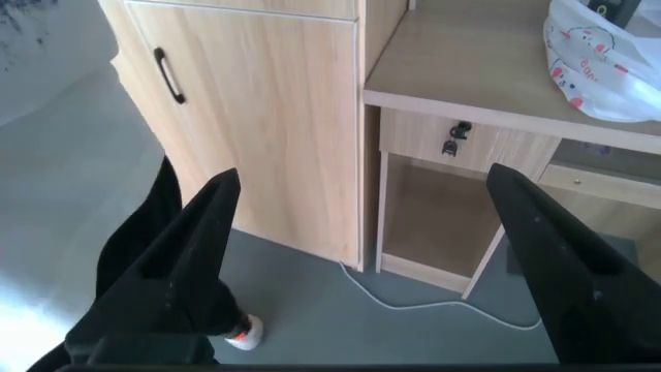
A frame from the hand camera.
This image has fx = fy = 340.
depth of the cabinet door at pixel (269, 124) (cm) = 67.0
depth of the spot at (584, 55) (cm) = 46.2
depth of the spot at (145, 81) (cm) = 69.7
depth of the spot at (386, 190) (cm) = 75.5
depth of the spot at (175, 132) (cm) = 79.0
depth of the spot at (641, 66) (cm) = 40.3
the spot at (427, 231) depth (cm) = 99.2
